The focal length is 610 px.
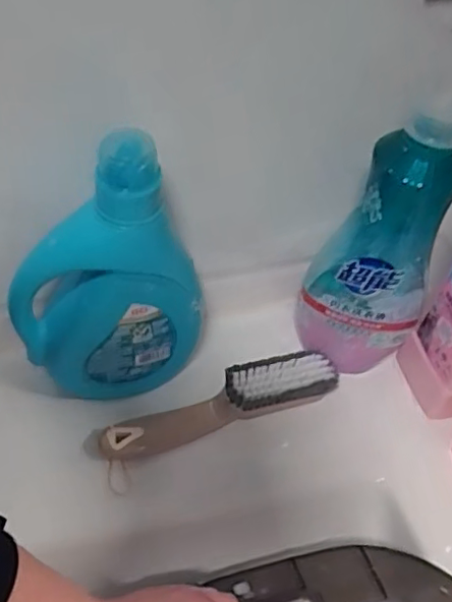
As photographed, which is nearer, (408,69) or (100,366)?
(100,366)

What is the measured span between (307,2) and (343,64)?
3.10 inches

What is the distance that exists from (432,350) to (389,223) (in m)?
0.13

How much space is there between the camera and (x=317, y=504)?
50.2cm

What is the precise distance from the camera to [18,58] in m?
0.49

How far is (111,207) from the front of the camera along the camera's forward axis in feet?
1.32

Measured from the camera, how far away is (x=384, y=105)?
58.9cm

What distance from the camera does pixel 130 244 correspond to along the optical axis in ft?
1.37

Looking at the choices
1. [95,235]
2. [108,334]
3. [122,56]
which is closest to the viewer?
[95,235]

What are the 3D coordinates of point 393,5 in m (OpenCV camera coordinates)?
(0.123, -0.219, 0.513)

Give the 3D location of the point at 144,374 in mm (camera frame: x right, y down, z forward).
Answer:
(-72, 65, 521)

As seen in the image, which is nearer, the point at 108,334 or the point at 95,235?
the point at 95,235

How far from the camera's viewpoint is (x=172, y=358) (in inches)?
20.69

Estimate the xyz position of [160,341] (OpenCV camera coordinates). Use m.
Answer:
(-0.055, 0.035, 0.498)

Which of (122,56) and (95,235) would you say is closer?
(95,235)

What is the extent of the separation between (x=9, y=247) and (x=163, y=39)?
0.21m

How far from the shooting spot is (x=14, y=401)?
1.802 feet

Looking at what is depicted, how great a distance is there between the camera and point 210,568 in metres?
0.48

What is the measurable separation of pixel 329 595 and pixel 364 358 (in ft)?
0.71

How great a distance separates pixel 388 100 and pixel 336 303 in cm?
19.0

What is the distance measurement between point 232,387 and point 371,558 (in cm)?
17.0

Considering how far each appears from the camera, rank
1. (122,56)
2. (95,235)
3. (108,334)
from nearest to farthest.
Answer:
(95,235) → (108,334) → (122,56)

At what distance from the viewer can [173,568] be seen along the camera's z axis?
1.558 ft
